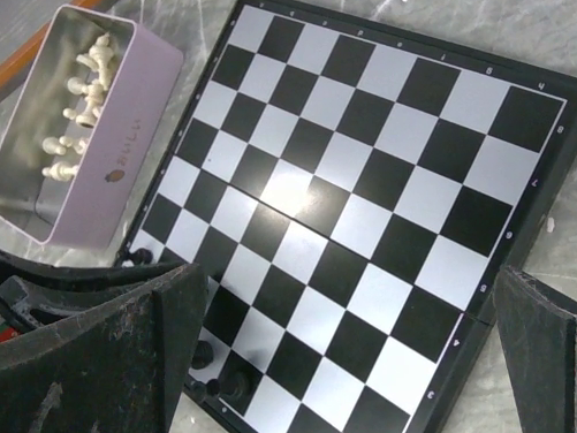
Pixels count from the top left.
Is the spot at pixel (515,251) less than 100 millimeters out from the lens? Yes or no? No.
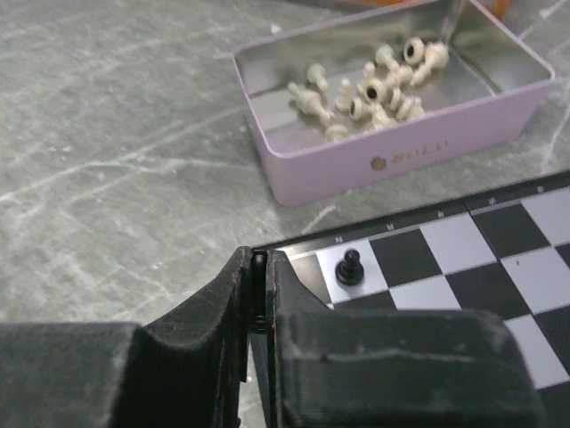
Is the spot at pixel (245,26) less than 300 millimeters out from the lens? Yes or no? No.
